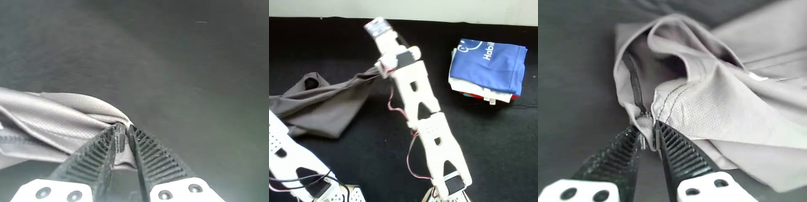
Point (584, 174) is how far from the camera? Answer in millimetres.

81

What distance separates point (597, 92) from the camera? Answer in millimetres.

153

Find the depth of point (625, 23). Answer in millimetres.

135

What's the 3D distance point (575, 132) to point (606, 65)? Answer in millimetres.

68

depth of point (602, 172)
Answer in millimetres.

83

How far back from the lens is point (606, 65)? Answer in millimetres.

145

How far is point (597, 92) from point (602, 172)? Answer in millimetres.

84

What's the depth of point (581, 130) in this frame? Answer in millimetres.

166

